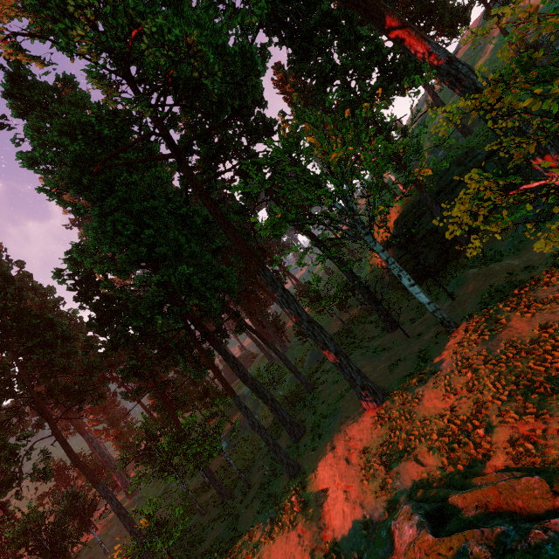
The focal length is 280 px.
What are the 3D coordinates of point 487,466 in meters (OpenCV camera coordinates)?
(7.14, 6.43, 9.59)

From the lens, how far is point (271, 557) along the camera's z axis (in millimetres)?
13422

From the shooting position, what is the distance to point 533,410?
9852 mm

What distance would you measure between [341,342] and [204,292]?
17.6 metres

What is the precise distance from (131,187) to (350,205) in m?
14.6

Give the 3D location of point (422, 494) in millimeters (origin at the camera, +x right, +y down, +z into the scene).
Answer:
(5173, 7799, 10125)

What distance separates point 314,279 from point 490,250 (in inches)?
631

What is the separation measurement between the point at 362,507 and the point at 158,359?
20.9m

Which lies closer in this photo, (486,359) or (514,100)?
(514,100)

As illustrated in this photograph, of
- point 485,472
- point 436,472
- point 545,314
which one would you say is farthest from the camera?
point 545,314

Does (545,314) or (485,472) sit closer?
(485,472)

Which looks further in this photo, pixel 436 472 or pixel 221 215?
pixel 221 215

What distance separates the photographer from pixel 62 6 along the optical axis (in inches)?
610

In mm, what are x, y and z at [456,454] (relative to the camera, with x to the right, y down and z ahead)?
(6827, 6760, 10789)

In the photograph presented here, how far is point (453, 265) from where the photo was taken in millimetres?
27719

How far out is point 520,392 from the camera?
35.0 ft

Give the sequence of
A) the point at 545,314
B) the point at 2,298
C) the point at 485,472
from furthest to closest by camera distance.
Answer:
the point at 2,298
the point at 545,314
the point at 485,472

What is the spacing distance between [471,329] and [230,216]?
18557 millimetres

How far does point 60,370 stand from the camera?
27.9 meters

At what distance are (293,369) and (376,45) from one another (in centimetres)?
2808

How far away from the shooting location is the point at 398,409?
15.0 m

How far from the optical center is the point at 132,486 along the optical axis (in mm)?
22875

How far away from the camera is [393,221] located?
3100cm
